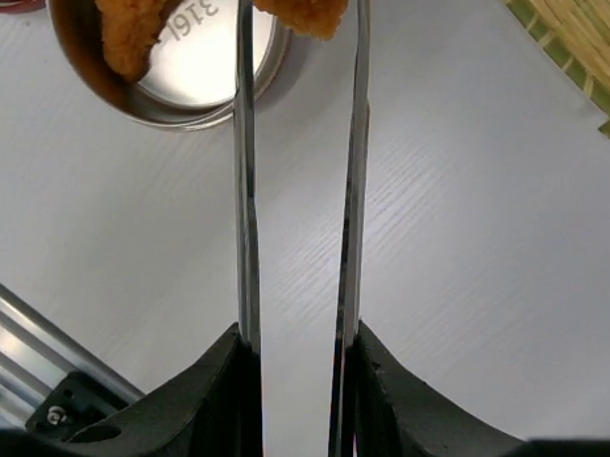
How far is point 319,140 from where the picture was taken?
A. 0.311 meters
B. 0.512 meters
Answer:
A.
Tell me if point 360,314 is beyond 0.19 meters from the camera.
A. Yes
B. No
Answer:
A.
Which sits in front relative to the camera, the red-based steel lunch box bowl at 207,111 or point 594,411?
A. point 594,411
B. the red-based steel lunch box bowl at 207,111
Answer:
B.
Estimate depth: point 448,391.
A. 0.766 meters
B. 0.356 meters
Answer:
B.
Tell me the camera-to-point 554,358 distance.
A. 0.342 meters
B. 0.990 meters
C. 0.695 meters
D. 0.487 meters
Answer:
A.
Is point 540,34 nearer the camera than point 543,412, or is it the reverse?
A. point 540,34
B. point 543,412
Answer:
A.
